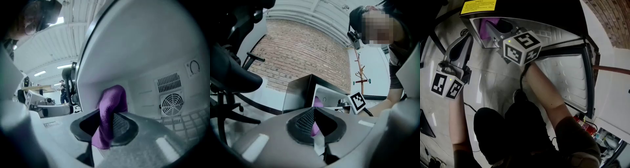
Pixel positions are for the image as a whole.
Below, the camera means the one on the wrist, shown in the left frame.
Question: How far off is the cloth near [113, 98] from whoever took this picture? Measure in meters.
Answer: 0.093 meters.

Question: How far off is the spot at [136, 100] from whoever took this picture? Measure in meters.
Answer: 0.205 meters.

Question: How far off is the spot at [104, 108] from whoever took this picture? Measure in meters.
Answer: 0.087 meters.

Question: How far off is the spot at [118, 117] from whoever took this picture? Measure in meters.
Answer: 0.070 meters.

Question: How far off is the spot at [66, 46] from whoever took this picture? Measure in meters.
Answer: 1.789 meters.

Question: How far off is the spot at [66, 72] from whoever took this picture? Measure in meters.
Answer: 0.378 meters.

